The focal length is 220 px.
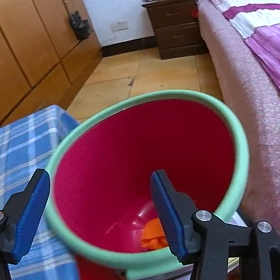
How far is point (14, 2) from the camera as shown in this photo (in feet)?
3.125

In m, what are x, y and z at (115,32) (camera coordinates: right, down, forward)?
(-0.226, -1.091, 2.006)

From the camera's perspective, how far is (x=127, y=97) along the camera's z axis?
1.484 m

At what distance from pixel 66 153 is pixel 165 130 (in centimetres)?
15.8

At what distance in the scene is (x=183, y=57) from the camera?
172.5 centimetres

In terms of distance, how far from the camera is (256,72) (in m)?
0.531

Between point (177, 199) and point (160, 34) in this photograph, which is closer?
point (177, 199)

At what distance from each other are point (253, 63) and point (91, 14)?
186.7 cm

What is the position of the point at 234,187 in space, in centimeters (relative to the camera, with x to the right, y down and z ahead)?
(8.7, 4.4, 18.0)

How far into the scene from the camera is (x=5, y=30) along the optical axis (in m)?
0.916

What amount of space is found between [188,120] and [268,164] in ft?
0.671

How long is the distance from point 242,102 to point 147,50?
1662 millimetres

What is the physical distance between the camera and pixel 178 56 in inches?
68.39

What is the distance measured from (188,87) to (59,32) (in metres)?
1.036

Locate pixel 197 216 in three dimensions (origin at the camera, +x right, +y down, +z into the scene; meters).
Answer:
(0.024, 0.031, 0.084)

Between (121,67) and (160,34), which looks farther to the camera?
(121,67)

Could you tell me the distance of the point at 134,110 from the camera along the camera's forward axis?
1.100ft

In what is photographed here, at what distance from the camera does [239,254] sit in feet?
0.249

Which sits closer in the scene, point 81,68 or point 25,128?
point 25,128

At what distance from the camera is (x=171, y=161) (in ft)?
1.292

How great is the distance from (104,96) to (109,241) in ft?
4.426

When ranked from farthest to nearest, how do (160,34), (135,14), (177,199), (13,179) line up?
(135,14)
(160,34)
(13,179)
(177,199)

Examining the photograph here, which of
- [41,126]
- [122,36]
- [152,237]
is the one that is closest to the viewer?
[152,237]
